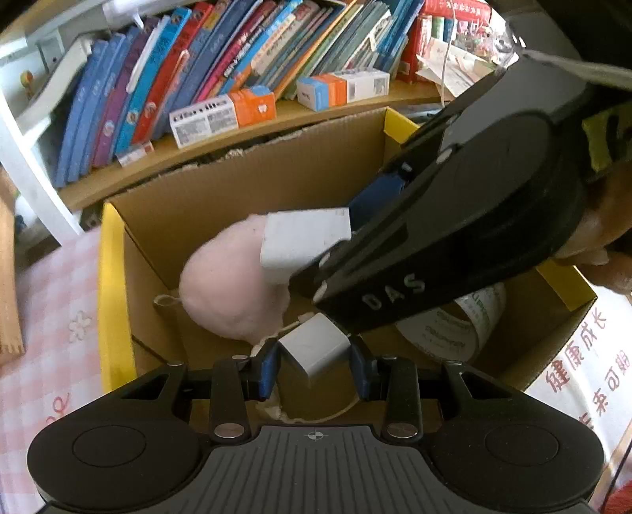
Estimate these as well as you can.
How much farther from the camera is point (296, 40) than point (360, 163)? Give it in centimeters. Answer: Approximately 9.4 centimeters.
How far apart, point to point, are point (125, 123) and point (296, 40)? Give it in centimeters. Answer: Approximately 27.7 centimeters.
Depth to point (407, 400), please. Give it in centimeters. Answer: Approximately 7.1 centimeters.
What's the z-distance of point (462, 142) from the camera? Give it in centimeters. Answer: Approximately 8.1 centimeters.
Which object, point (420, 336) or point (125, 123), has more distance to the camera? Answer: Point (125, 123).
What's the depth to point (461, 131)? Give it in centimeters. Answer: Approximately 8.7 centimeters.
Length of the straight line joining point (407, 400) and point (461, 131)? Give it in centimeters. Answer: Approximately 9.0 centimeters.
